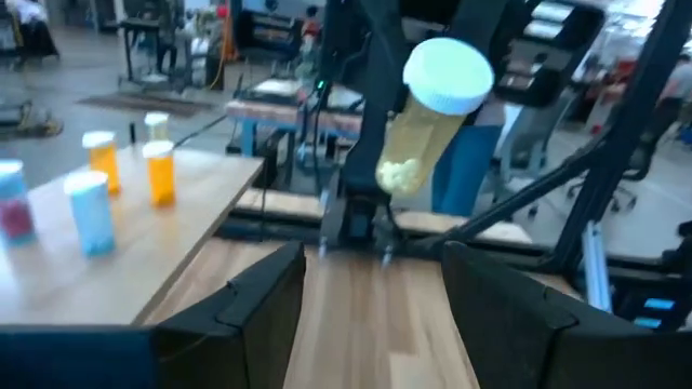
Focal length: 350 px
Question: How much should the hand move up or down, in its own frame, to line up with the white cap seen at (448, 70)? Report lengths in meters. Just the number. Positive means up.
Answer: 0.055

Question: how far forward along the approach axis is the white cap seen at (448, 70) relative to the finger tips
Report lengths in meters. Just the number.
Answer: 0.025

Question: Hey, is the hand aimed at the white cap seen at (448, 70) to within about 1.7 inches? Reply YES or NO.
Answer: NO

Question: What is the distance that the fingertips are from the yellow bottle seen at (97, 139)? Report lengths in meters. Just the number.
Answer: 0.363

